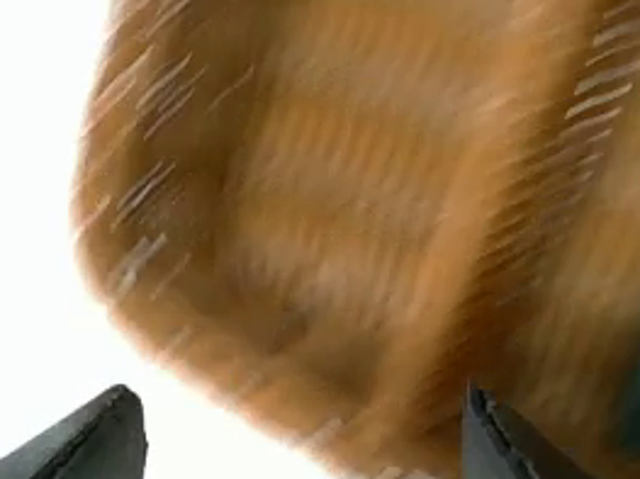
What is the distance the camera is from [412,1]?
9.81 inches

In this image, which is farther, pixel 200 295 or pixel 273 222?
pixel 273 222

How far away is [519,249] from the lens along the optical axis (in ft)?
0.70

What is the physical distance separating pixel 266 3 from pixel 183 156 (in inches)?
1.76

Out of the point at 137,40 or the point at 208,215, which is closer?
the point at 137,40

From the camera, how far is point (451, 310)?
207 millimetres

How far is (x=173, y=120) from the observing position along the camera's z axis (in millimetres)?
240

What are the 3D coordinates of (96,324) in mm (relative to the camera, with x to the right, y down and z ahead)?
(-77, 29, 327)

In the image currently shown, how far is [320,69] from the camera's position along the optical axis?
26.3 centimetres

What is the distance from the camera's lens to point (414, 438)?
21.0 centimetres

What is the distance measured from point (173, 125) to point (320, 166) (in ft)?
0.15

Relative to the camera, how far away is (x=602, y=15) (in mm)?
208

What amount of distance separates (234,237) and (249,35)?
0.05m

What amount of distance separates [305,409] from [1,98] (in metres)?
0.18

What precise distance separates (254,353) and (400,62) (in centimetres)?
8.6

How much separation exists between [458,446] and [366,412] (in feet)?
0.07

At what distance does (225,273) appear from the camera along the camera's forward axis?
0.25 m

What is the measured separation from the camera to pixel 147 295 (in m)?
0.24

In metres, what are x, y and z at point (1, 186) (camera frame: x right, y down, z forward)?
(-0.112, -0.019, 0.341)

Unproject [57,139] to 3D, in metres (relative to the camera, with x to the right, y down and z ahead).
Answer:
(-0.088, -0.033, 0.326)
